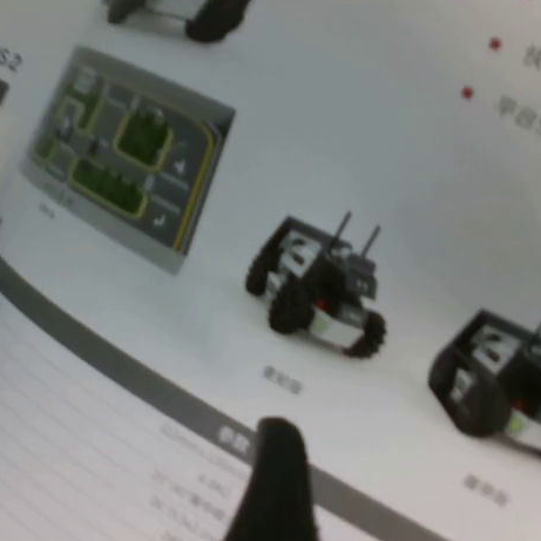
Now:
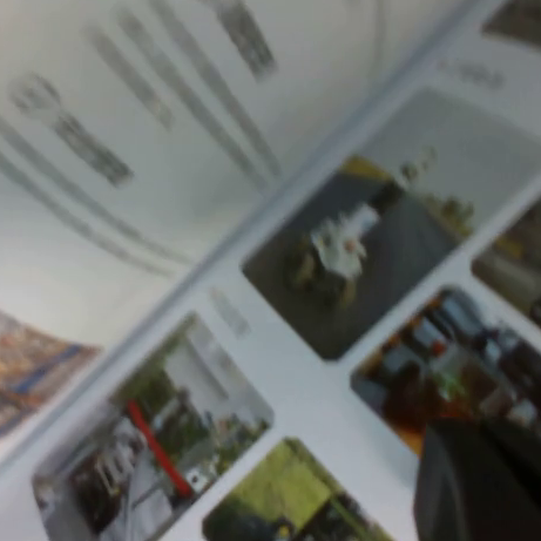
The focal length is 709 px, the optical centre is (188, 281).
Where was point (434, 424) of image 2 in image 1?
on the gripper
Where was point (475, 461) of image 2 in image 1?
on the gripper
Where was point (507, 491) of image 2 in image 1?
on the gripper
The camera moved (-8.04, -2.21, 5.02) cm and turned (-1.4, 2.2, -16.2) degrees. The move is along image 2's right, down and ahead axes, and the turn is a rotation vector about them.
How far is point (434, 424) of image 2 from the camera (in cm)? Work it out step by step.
Match in image 1: it moves with the camera, so can't triangulate
Depth ≈ 11.2 cm
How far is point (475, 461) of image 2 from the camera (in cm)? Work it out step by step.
Match in image 1: it moves with the camera, so can't triangulate
Depth ≈ 9.8 cm
